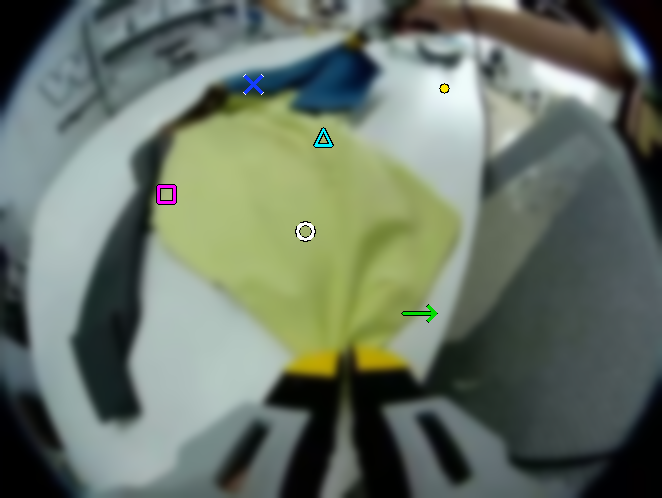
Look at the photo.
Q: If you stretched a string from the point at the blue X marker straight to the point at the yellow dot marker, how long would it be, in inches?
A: 16.2 inches
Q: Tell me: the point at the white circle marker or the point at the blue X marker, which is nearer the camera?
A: the point at the white circle marker
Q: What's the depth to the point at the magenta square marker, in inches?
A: 7.4 inches
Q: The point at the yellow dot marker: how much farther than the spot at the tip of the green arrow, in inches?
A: 9.4 inches
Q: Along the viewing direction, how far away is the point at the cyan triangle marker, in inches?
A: 8.1 inches
